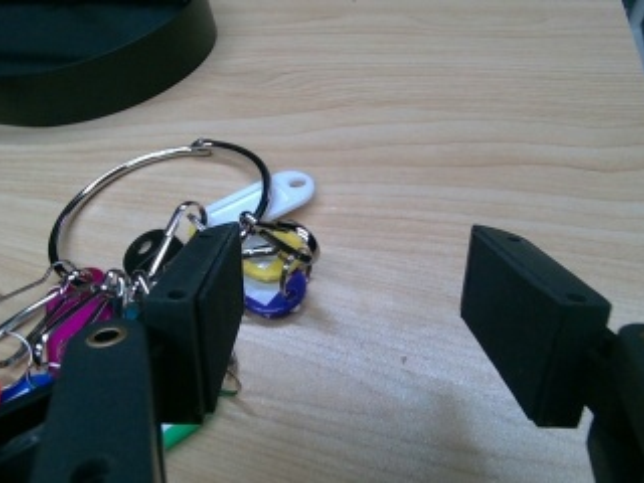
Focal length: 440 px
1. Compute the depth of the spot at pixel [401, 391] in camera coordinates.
Approx. 12.2 cm.
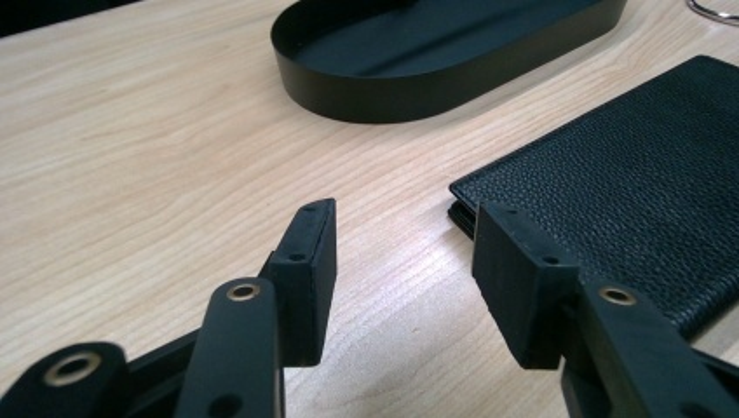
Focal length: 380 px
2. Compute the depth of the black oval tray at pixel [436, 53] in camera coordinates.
Approx. 27.9 cm.
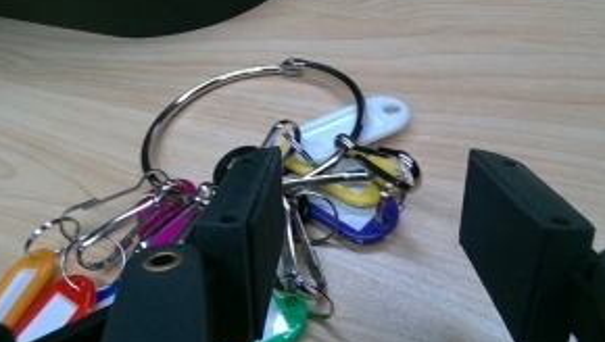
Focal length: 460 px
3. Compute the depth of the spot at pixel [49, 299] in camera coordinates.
Approx. 14.0 cm.
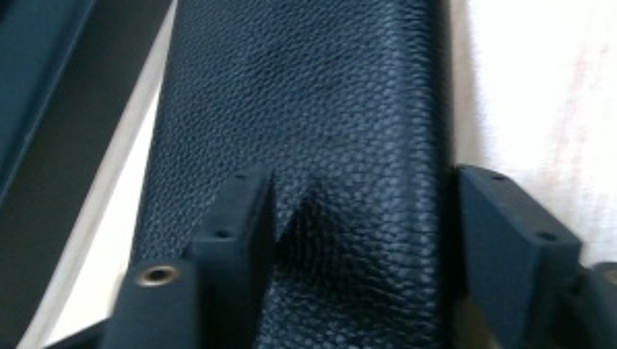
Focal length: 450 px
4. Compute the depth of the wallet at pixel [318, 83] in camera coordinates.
Approx. 11.3 cm.
